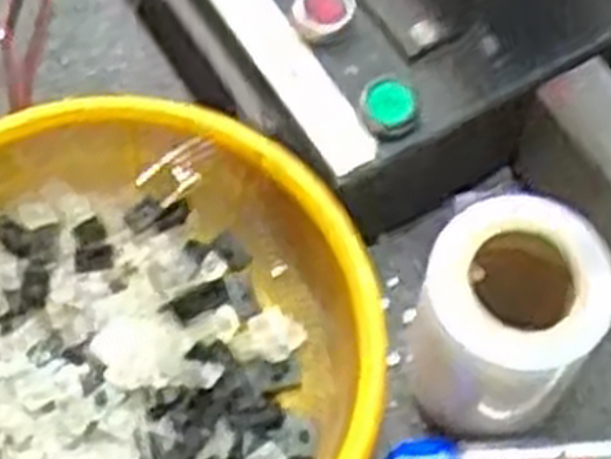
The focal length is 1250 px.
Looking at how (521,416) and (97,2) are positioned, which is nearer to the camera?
(521,416)

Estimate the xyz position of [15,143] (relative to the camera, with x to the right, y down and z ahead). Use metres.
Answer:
(-0.136, -0.040, 0.585)

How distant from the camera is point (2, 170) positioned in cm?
59.4

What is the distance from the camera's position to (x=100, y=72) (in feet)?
2.205

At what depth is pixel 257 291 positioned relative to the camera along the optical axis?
1.976ft

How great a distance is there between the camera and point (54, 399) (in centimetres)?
57.3

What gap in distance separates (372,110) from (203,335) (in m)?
0.130

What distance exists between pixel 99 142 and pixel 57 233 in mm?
48

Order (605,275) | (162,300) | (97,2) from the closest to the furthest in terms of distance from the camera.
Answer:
(605,275) < (162,300) < (97,2)

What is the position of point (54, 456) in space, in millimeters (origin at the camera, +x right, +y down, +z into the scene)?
(-111, 100, 556)

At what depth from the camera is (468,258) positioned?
533 mm

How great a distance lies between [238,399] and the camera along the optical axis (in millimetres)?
571

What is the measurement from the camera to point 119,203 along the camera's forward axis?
0.602 metres

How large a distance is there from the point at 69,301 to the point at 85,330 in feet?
0.050

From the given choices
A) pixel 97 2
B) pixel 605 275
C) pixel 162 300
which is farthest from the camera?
pixel 97 2

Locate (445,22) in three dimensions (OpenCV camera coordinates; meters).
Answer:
(0.066, -0.098, 0.591)

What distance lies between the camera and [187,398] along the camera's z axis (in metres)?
0.567

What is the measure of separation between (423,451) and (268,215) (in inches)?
5.41

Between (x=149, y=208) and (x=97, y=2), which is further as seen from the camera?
(x=97, y=2)

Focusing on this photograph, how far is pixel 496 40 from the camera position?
23.57 inches

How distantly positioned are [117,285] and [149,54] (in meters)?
0.144

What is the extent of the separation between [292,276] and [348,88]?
0.318ft
